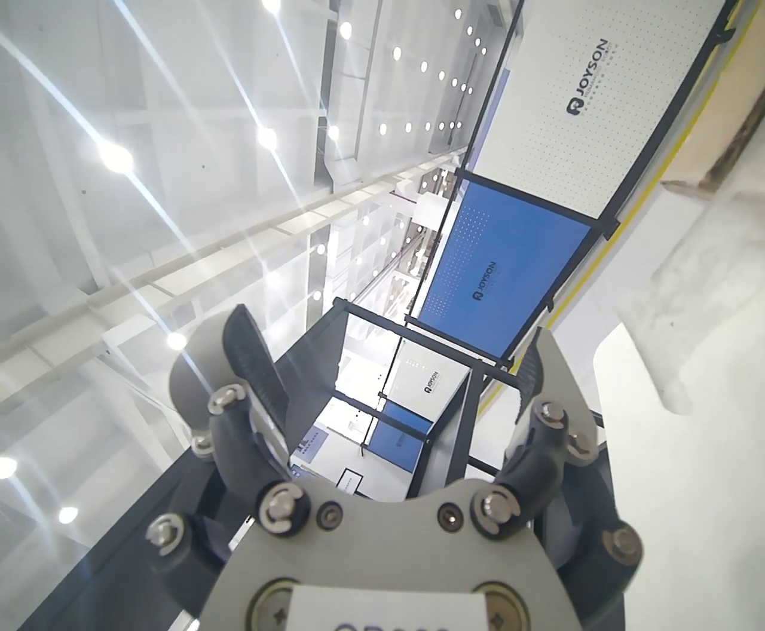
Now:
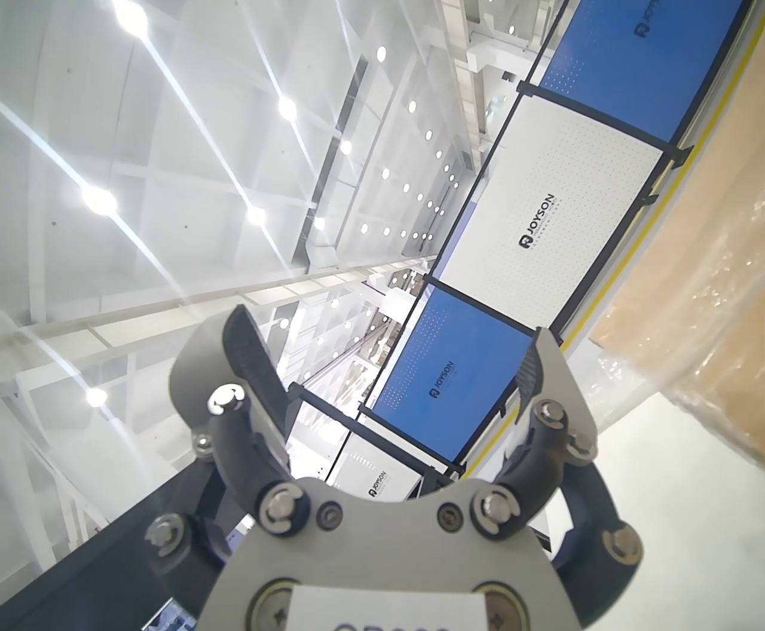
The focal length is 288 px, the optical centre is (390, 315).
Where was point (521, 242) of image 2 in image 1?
[569, 109]
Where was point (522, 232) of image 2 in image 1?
[570, 94]
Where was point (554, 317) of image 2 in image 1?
[610, 196]
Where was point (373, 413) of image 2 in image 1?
[420, 321]
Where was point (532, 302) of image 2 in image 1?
[584, 182]
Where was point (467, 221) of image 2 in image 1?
[501, 92]
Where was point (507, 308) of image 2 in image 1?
[555, 192]
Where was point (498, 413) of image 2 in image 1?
[545, 309]
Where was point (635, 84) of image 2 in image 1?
out of view
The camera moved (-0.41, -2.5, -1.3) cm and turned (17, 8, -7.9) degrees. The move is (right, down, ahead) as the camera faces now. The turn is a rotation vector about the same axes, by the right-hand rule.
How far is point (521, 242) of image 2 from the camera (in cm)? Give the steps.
In image 1: (569, 109)
Lens distortion: too large to triangulate
Depth by eye ≈ 209.2 cm
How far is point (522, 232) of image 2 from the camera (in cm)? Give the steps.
In image 1: (570, 94)
Lens distortion: too large to triangulate
Depth by eye ≈ 207.3 cm
